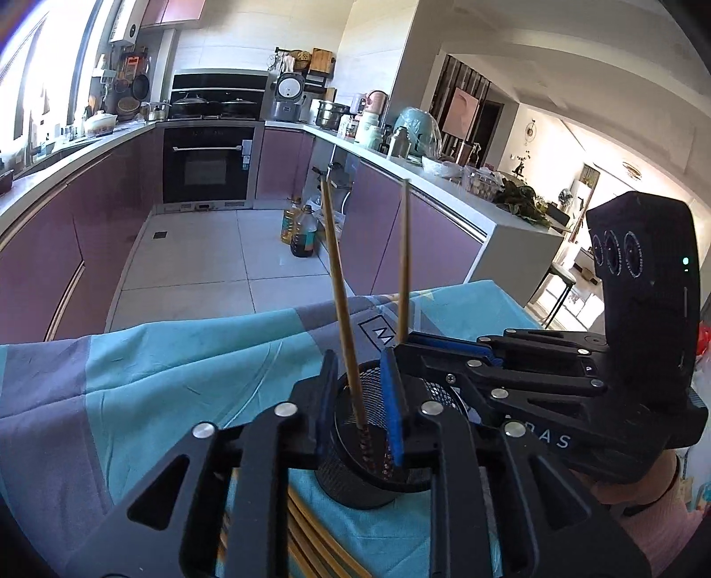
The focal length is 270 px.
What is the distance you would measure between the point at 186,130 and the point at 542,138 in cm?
530.5

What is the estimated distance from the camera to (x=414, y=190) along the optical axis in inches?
35.45

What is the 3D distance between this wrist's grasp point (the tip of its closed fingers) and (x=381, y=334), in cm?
19.5

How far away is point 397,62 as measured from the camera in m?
1.275

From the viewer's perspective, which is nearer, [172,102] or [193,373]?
[193,373]

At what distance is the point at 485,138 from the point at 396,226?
12.577 ft

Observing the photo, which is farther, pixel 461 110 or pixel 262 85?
pixel 461 110

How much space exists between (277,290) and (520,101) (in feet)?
15.164

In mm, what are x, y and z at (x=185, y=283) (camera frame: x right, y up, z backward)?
(-935, 18, -1282)

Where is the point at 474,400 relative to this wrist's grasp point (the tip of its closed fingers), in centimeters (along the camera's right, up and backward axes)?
(4.6, -1.0, 3.6)

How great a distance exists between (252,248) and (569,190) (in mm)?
5567

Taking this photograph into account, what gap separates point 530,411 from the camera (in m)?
0.075

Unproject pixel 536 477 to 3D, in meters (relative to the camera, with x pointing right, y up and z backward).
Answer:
(0.049, -0.052, -0.049)

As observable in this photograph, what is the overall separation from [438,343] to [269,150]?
2.214 meters

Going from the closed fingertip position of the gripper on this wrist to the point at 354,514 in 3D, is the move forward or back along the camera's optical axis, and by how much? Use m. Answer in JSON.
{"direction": "forward", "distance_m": 0.024}

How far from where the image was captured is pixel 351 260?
55.53 inches

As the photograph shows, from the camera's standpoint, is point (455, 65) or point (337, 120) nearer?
point (337, 120)

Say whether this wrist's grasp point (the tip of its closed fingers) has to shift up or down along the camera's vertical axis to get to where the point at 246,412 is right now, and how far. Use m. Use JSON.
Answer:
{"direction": "down", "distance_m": 0.072}

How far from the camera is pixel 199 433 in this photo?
0.062 m

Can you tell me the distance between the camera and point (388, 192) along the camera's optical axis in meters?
1.047

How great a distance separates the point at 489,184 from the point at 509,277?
34.5 cm

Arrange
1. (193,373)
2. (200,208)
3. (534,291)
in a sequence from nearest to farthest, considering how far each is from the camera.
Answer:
(193,373) → (534,291) → (200,208)

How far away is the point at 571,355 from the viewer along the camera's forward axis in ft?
0.346

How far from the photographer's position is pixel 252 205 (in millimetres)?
2147

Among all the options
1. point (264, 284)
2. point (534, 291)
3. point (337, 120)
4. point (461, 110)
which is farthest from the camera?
point (461, 110)

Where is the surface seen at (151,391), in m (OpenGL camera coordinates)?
(-0.179, -0.090, -0.176)

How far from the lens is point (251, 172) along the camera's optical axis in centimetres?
196.1
